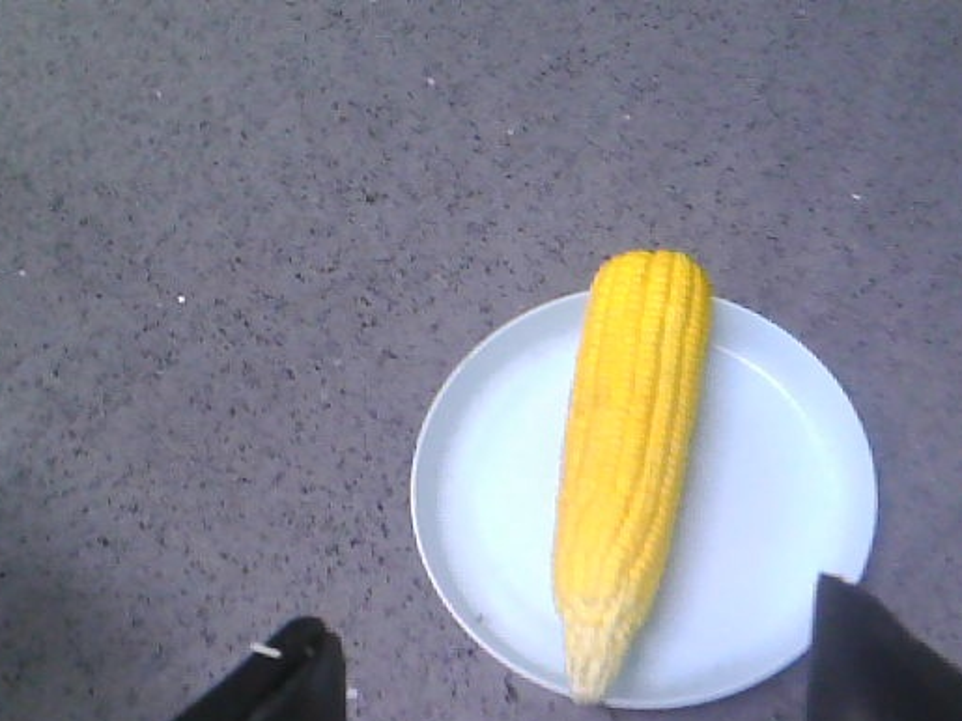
(1) gripper has to go left to reach the plate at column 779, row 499? Reply YES or NO.
Solution: NO
(2) Compute the distance along the gripper's forward axis from the finger tips to the plate. Report lengths in centimetres.
Solution: 24.5 cm
